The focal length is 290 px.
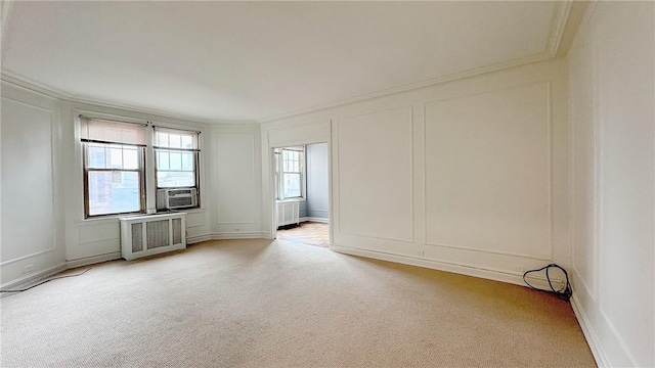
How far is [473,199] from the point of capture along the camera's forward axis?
12.1ft

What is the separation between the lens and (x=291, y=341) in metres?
2.29

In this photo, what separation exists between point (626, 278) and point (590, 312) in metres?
0.92

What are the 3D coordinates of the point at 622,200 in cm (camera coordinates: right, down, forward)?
(172, 10, 169)

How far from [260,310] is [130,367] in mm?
1097

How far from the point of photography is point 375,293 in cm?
321

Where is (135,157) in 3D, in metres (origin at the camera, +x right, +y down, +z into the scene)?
(-3.44, -0.47, 5.20)

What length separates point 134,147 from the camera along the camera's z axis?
5188mm

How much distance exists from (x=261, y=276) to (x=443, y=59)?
3.44 metres

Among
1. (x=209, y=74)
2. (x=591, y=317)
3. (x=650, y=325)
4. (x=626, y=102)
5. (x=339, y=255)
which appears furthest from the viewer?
(x=339, y=255)

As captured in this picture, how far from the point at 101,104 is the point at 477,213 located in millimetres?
5902

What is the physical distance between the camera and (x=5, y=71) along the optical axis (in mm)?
3307

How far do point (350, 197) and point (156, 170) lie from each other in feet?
12.1

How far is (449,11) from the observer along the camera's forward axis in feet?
7.52

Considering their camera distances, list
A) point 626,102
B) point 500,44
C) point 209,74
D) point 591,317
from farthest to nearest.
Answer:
point 209,74
point 500,44
point 591,317
point 626,102

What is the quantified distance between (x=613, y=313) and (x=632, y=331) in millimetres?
320

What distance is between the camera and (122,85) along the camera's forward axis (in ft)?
12.8

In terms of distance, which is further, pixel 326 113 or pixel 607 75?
pixel 326 113

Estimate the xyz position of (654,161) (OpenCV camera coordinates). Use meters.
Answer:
(1.50, -0.11, 1.33)

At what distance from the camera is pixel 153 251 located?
503 centimetres

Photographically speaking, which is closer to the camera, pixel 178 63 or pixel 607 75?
pixel 607 75

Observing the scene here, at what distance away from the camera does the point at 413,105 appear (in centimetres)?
411

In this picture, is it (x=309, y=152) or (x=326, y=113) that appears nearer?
(x=326, y=113)
